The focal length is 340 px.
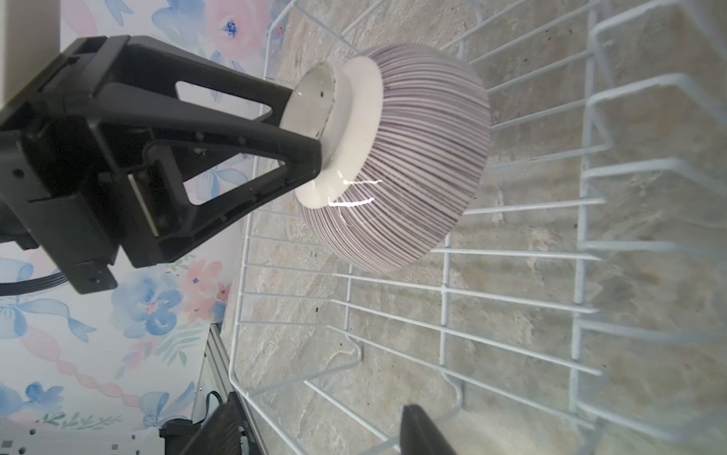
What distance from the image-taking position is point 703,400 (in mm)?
166

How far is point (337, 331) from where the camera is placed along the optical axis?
369 millimetres

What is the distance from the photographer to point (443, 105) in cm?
13.5

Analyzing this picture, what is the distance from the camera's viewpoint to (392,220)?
0.14 metres

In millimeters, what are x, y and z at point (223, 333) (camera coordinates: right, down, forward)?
(-295, 208, 662)

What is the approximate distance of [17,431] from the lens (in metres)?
0.29

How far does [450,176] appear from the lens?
0.444ft

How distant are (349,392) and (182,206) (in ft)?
0.90

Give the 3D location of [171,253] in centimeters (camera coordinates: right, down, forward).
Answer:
(-7.9, 1.0, 12.8)

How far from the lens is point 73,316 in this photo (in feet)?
1.84

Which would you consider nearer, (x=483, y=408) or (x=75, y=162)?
(x=75, y=162)

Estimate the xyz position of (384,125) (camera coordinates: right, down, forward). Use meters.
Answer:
(0.007, -0.037, 0.134)

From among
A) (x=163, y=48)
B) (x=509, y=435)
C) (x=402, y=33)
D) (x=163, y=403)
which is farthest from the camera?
(x=163, y=403)

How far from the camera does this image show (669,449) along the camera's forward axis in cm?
17.1

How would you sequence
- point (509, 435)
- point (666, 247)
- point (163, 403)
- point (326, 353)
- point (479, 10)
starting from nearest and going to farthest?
point (666, 247), point (509, 435), point (479, 10), point (326, 353), point (163, 403)

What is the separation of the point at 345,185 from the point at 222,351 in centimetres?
63.4

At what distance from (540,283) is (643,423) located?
0.07 metres

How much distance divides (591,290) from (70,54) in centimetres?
27.6

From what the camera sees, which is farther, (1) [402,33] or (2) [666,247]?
(1) [402,33]

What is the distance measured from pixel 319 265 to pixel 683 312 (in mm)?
316

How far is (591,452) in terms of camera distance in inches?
7.49

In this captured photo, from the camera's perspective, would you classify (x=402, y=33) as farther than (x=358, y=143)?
Yes

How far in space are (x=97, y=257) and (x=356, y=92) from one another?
116 millimetres
